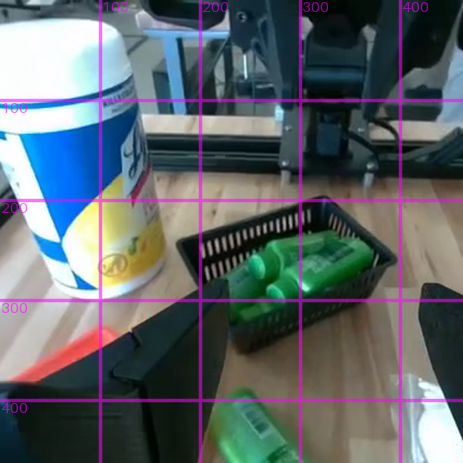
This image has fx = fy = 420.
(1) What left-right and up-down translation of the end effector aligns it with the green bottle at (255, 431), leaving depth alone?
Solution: left: 0.032 metres / down: 0.146 metres
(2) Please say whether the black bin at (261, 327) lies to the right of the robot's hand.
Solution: no
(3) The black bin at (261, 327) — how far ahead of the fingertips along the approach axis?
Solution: 0.166 metres
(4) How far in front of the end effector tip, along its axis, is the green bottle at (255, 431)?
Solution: 0.102 metres
